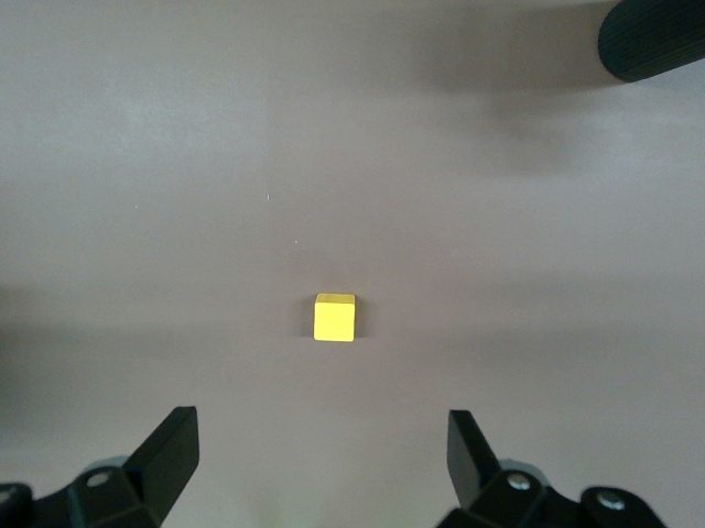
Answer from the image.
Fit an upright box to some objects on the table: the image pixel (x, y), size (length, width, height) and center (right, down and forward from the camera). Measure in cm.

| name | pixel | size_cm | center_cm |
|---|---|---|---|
| yellow cube | [334, 314] | [4.8, 4.8, 5.6] | [-2.2, 6.5, 55.3] |

